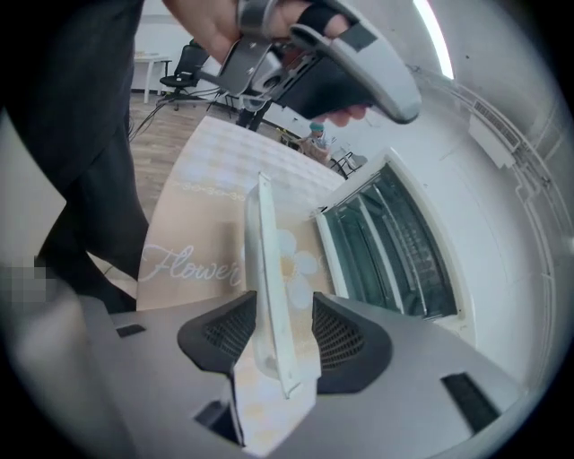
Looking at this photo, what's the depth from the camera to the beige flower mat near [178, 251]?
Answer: 179 mm or so.
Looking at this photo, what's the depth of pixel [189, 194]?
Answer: 230 mm or so.
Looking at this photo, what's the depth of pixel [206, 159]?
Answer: 293 mm or so.
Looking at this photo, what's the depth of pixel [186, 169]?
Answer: 248 mm or so.
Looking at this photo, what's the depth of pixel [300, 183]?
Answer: 471 mm or so.
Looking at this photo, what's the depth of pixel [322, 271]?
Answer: 328 mm or so.
